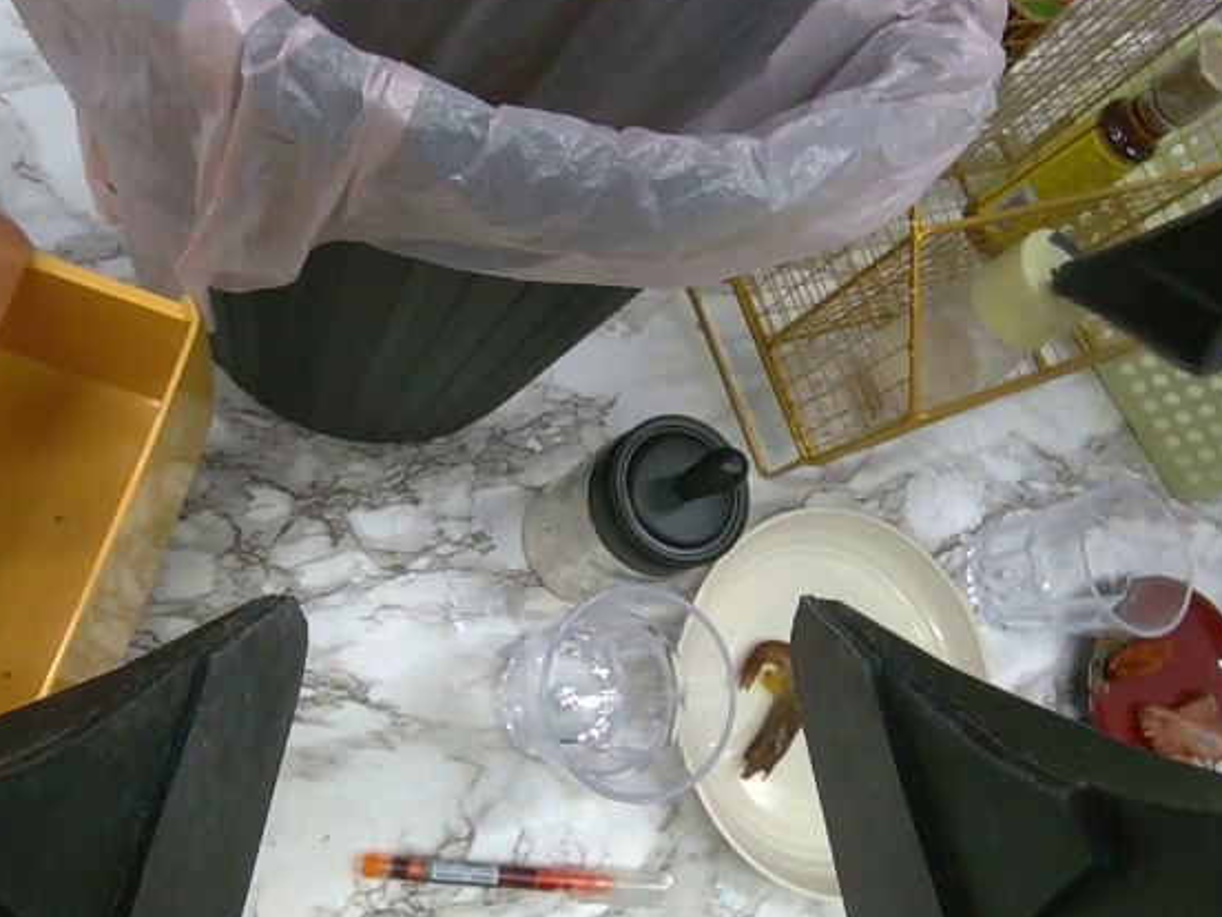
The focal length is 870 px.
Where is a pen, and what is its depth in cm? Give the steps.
Position in the image: (601, 887)
Endpoints: (361, 870), (668, 890)
Span in pixels = √((668 − 361)² + (890 − 870)²) = 308 px
True span ≈ 14.6 cm
Distance from the camera = focal length × true span / span in pixels = 870 × 14.6 / 308 = 41.2 cm
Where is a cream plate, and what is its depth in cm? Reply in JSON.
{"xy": [840, 554], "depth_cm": 48.3}
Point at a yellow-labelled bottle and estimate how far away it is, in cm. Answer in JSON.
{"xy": [1092, 156], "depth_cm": 45.8}
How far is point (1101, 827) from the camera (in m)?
0.061
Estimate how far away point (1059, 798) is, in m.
0.066
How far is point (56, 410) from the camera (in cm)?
27.4
